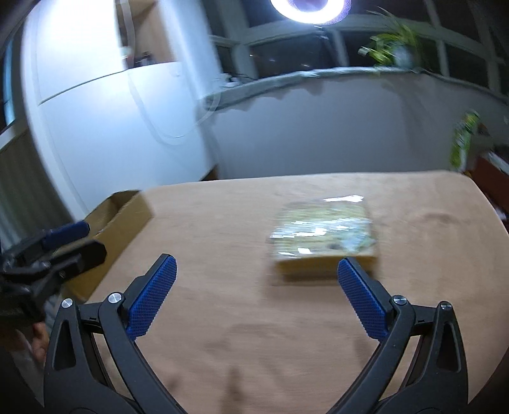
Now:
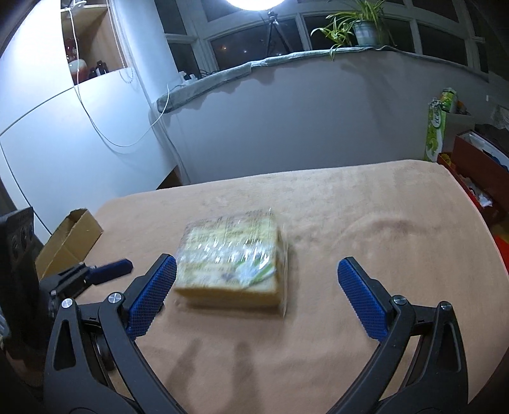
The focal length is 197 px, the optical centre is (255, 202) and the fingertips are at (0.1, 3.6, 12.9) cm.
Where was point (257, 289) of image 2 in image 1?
[364, 254]
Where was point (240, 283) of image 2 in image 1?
[348, 249]
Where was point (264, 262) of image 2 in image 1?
[364, 235]
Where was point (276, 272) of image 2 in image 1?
[375, 242]
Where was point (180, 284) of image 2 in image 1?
[284, 256]
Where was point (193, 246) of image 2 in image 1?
[293, 224]
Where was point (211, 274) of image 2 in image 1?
[317, 245]
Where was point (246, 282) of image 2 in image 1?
[354, 249]
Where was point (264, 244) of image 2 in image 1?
[362, 222]
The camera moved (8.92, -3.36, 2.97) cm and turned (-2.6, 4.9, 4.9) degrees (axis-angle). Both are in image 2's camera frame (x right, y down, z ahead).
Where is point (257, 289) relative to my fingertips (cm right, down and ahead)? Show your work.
Same point in image 1: (364, 254)
Lens distortion: too large to triangulate
Depth by eye ≈ 14.5 cm
Right of the camera ≈ 0.2 cm
Down from the camera ≈ 6.9 cm
From the fingertips = (right, down, depth) - fingertips = (0.2, 6.9, 14.5) - (0.1, 3.6, 12.9) = (0.1, 3.3, 1.6) cm
Between the fingers? no
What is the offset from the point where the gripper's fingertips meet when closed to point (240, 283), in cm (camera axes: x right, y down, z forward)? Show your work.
Same point in image 1: (348, 249)
Lens distortion: too large to triangulate
Depth by eye ≈ 15.2 cm
Right of the camera ≈ -1.2 cm
Down from the camera ≈ 6.7 cm
From the fingertips = (right, down, depth) - fingertips = (-1.2, 6.7, 15.2) - (0.1, 3.6, 12.9) = (-1.3, 3.1, 2.3) cm
Between the fingers? no
